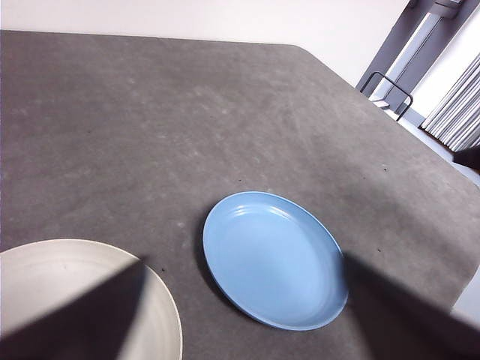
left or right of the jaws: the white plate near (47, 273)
left
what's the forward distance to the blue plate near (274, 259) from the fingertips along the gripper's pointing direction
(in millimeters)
roughly 277 mm
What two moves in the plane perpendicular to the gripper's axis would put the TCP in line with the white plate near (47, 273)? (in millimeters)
192 mm to the left / 129 mm down
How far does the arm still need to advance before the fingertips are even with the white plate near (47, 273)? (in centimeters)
roughly 17 cm
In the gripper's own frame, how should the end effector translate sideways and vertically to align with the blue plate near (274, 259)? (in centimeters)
4 cm to the right / 18 cm down
